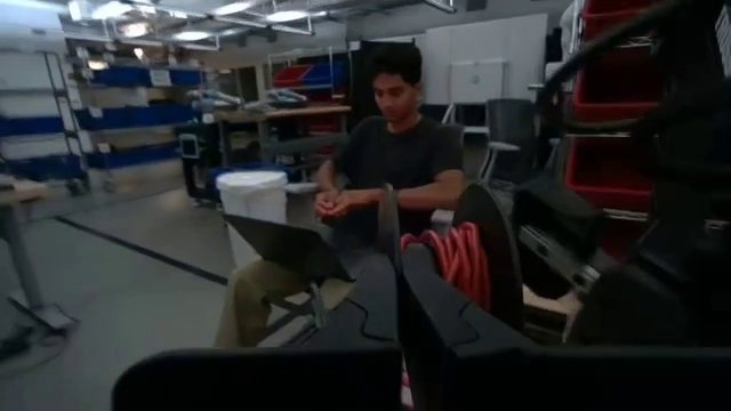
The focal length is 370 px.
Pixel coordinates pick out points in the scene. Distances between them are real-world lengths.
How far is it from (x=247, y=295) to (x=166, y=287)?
1.427 m

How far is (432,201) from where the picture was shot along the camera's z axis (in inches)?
43.81

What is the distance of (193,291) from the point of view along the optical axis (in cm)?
220.0

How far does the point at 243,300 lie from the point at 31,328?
1.571 m

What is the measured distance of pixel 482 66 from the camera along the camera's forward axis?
4264mm

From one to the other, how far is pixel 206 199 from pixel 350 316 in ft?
13.424

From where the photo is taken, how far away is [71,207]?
4.078 meters

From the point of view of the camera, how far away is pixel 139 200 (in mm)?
4284

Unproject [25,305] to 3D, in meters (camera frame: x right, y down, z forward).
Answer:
(-1.944, 0.550, 2.078)

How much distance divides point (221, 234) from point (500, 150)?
237.6 centimetres

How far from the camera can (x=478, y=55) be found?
427.7cm

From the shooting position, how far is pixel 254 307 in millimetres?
1173

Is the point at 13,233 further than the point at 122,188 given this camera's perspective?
No

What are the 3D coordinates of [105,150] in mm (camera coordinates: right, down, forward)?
(-3158, -704, 4405)

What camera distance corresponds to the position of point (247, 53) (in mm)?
5682

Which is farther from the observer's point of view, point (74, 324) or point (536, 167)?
point (536, 167)

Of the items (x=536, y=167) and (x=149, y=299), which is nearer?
(x=149, y=299)

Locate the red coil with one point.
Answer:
(440, 254)
